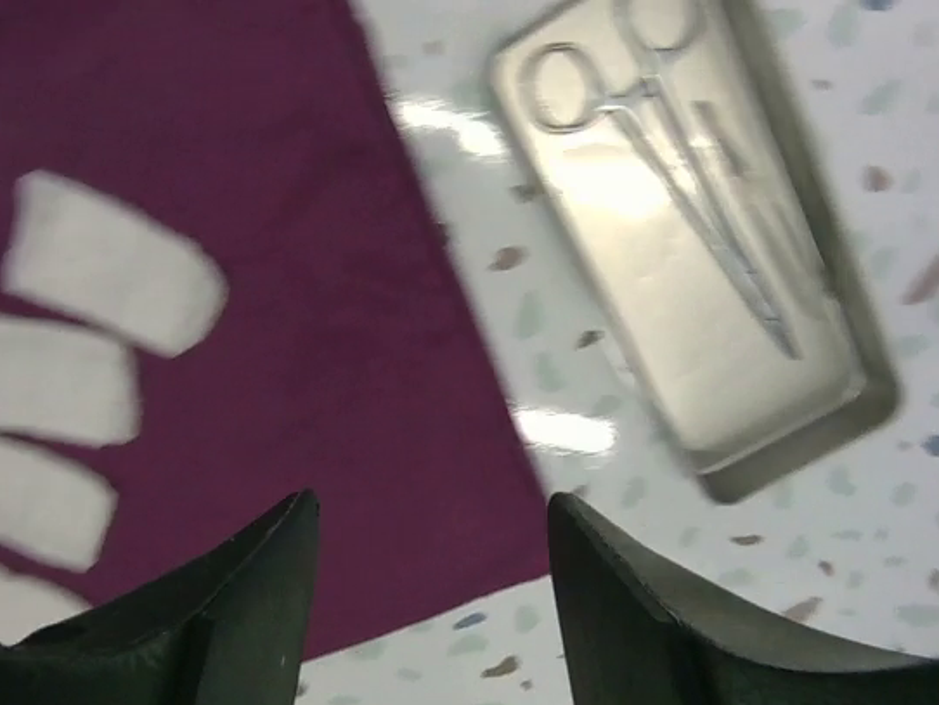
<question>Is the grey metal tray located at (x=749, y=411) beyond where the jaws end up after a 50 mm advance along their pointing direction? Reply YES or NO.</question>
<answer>YES</answer>
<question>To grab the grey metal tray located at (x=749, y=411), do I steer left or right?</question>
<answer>right</answer>
